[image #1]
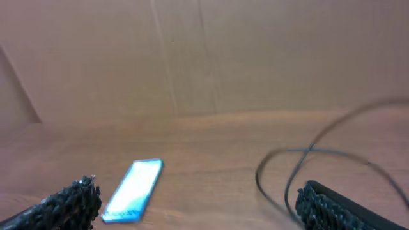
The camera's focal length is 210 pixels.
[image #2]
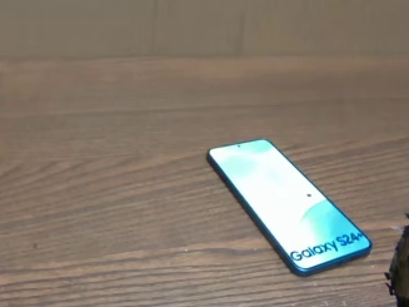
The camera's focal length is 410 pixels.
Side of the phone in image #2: right.
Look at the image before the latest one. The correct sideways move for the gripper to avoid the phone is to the right.
